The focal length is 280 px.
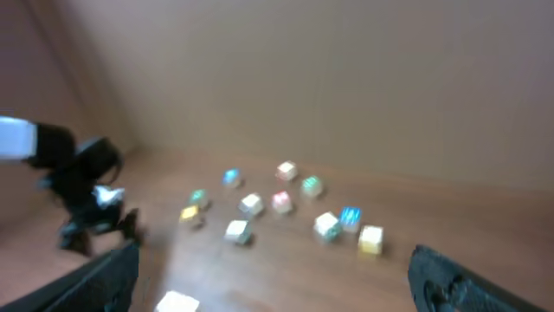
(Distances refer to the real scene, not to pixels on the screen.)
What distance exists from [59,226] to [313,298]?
0.677 meters

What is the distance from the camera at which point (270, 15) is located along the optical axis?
57.3 centimetres

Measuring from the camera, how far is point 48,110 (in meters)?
0.847

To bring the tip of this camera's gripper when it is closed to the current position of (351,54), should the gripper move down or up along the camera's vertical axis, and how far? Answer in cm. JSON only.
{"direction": "up", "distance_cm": 22.9}

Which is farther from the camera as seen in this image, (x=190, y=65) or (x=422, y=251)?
(x=190, y=65)

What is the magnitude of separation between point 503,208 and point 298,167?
418mm

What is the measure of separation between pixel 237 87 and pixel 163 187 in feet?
1.111

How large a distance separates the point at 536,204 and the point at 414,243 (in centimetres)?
22.9

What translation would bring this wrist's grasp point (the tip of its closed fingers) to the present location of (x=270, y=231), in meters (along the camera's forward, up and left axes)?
(0.449, -0.113, 0.007)

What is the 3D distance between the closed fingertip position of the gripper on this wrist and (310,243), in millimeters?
430

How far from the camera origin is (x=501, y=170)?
1.698 feet

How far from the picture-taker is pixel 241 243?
0.532 metres

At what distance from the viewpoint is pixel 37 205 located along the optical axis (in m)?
0.827

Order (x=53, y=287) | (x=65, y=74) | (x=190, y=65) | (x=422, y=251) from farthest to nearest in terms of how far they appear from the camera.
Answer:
(x=65, y=74)
(x=190, y=65)
(x=422, y=251)
(x=53, y=287)

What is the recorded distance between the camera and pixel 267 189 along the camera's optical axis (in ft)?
2.192

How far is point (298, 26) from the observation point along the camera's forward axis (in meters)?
0.559

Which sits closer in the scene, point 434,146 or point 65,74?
point 434,146

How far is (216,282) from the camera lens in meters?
0.467

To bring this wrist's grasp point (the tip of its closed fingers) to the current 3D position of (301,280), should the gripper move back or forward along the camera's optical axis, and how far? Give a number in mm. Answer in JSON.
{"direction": "forward", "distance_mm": 346}

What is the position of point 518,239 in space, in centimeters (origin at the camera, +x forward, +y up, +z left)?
(42.8, -13.0, -37.7)

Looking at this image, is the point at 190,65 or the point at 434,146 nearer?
the point at 434,146

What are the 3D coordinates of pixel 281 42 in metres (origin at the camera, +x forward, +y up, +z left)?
(0.594, 0.237, -0.016)

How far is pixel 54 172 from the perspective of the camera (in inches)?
17.93

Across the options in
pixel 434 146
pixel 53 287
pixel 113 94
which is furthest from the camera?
pixel 113 94

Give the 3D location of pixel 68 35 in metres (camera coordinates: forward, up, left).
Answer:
(0.881, 0.380, 0.651)

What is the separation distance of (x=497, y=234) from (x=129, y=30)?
968mm

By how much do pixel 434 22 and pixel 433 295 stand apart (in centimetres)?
49.6
